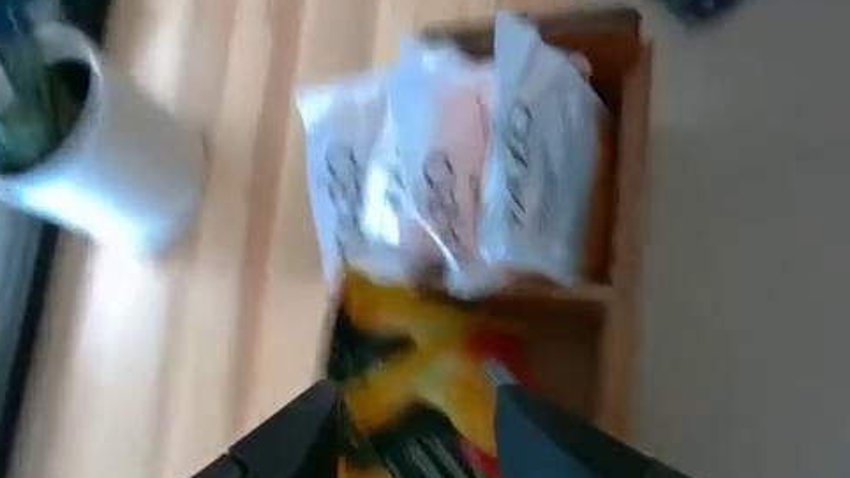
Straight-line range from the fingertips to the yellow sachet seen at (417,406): 1.9 inches.
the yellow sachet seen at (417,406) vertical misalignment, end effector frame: Down 0.9 inches.
